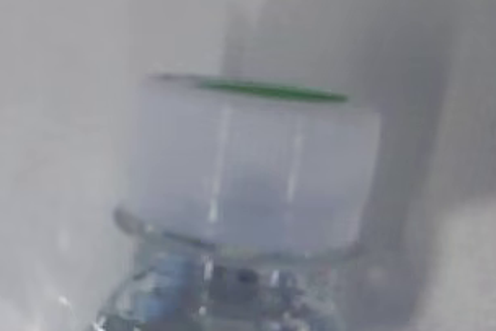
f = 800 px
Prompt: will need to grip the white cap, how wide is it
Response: 40 mm

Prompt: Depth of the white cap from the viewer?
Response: 132 mm

